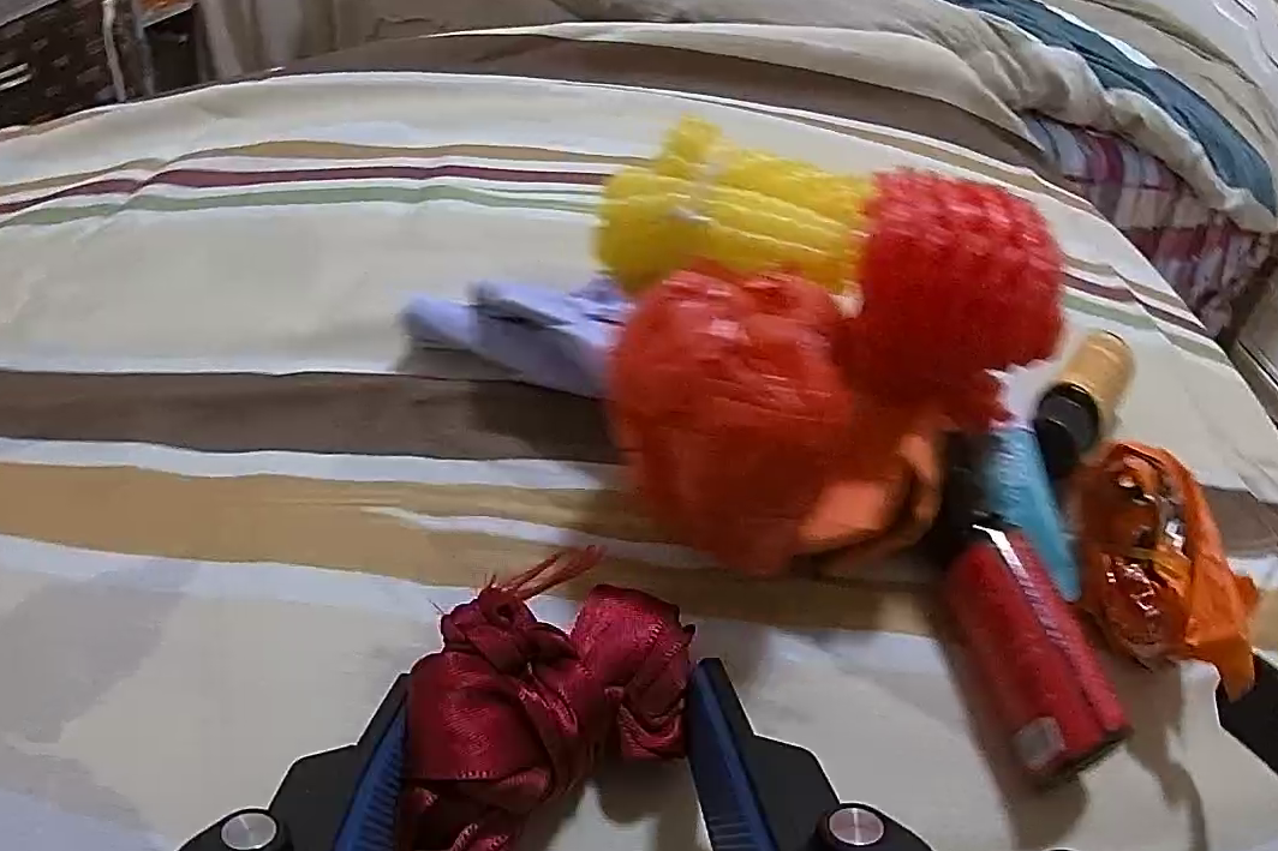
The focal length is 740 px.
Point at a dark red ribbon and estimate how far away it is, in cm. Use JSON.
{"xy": [536, 721], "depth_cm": 10.6}
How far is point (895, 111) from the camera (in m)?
0.331
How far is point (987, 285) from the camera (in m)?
0.122
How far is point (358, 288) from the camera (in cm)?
20.6
